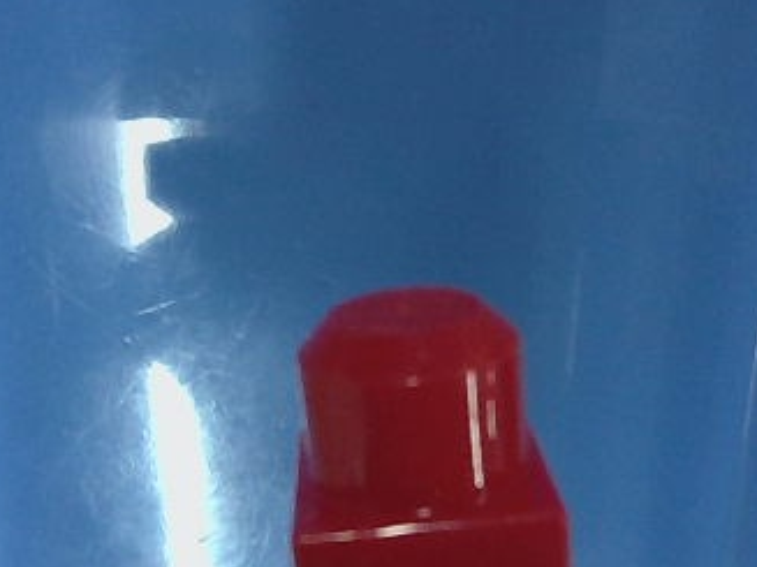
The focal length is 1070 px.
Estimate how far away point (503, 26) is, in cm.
25.8
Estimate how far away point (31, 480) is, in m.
0.282
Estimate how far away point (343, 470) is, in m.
0.123
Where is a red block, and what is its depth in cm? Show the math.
Position in the image: (431, 524)
Endpoints: (295, 559), (565, 545)
Apparent size = √((565 - 295)² + (559 - 545)²) = 270 px
Real size ≈ 3.0 cm
Distance = focal length · real size / apparent size = 1070 · 3.0 / 270 = 11.9 cm
